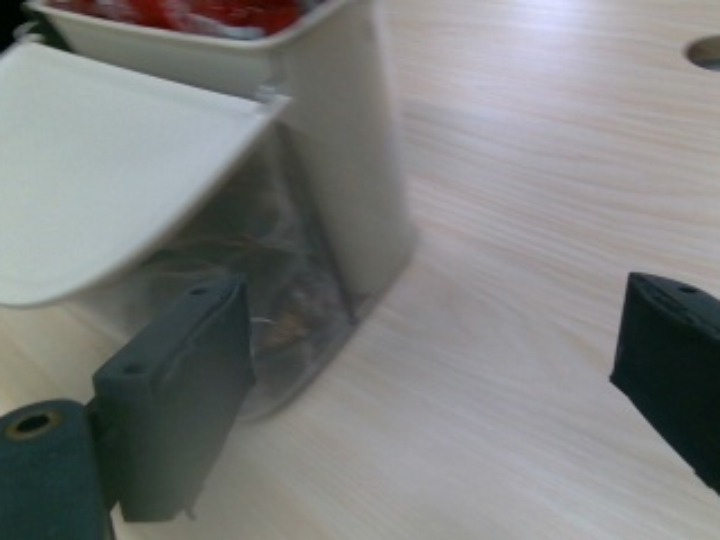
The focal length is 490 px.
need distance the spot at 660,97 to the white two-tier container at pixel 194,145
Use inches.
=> About 11.6 in.
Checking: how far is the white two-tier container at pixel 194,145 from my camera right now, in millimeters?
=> The camera is 146 mm from the white two-tier container at pixel 194,145.
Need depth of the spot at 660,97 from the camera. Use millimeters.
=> It's roughly 299 mm from the lens.
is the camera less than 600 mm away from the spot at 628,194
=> Yep.
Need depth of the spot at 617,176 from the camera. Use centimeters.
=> Somewhere near 26.3 cm.
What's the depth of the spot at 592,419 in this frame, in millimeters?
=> Somewhere near 184 mm.
